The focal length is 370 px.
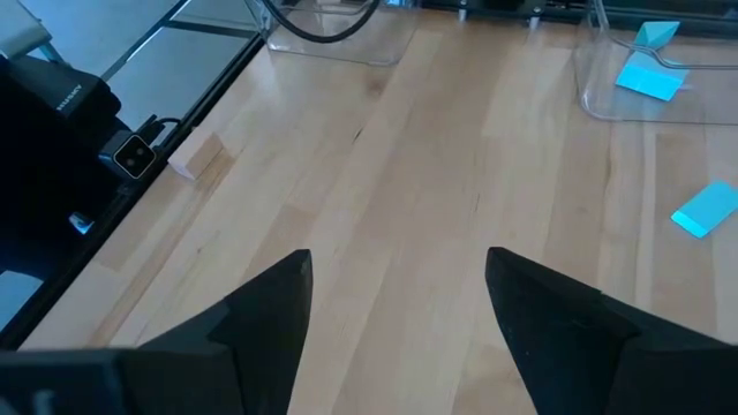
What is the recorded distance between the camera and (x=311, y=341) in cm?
35.4

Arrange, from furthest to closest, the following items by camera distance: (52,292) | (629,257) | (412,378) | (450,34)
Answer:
(450,34), (52,292), (629,257), (412,378)

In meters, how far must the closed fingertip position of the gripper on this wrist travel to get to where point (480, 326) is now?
0.27

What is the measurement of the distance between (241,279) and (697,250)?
0.45 m

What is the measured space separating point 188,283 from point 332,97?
12.07 inches

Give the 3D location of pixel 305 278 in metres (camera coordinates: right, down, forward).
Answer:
(-0.015, 0.017, 0.092)

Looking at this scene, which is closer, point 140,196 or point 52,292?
point 52,292

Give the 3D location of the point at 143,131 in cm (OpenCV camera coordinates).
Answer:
(-28.9, -9.7, 47.8)

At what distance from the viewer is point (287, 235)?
1.377ft

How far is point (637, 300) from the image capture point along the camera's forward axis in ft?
1.10

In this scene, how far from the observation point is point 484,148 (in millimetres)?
450

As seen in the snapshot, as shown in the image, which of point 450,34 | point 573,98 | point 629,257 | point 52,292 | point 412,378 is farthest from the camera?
point 450,34

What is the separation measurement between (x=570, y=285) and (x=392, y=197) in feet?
1.15

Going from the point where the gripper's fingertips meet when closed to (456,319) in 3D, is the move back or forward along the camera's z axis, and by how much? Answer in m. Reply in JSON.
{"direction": "forward", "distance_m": 0.239}

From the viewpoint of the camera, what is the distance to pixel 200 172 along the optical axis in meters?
0.48

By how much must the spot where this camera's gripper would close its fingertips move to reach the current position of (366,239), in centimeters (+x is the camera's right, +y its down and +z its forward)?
(-1.3, 1.6, 29.6)

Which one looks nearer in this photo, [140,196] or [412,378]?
[412,378]

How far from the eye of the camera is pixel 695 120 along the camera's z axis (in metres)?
0.43

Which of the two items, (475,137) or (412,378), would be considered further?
(475,137)

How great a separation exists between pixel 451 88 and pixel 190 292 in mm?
411

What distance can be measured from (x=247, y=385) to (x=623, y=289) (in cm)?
38.3

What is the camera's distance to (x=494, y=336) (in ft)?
1.10

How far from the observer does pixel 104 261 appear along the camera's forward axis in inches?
17.10

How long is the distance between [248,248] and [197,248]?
0.06 m

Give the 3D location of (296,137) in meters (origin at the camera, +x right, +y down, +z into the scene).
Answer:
(-0.095, -0.093, 0.499)

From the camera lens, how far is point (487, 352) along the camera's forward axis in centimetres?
33.0

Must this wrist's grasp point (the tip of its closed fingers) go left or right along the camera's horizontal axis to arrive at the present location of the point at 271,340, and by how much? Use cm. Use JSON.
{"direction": "left", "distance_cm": 2.9}
